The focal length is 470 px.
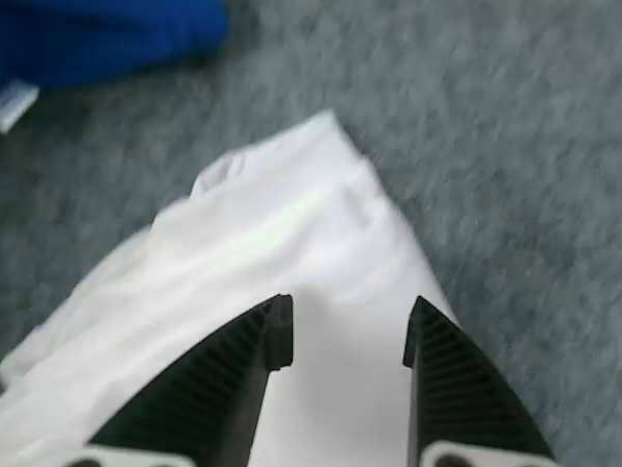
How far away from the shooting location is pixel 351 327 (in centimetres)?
17.2

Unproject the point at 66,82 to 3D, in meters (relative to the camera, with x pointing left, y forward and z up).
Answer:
(0.076, 0.149, 0.047)

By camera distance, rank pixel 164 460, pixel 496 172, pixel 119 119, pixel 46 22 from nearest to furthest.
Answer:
pixel 164 460
pixel 46 22
pixel 119 119
pixel 496 172

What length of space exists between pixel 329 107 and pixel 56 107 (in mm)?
89

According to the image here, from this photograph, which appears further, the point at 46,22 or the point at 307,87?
the point at 307,87

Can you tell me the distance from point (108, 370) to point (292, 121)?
102 millimetres

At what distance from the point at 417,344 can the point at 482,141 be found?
0.322 feet

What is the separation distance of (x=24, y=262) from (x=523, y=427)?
0.15 metres

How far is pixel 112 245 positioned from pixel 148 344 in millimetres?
35

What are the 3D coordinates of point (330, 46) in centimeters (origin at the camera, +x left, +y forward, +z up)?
(-0.7, 16.5, 6.5)

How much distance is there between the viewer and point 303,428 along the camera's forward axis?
173mm

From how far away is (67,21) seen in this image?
0.13 meters

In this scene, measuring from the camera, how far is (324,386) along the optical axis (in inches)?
6.82

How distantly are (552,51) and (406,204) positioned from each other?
81 millimetres

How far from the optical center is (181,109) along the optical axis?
159mm

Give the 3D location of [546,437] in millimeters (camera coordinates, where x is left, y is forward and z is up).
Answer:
(-97, 191, -84)

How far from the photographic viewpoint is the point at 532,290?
0.18m

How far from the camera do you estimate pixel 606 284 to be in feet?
0.62

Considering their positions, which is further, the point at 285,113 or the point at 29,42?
the point at 285,113

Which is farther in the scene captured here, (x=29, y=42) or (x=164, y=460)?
(x=29, y=42)

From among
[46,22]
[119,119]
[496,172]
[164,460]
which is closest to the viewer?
[164,460]

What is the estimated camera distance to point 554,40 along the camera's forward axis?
176 millimetres

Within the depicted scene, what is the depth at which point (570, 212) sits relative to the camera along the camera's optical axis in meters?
0.18
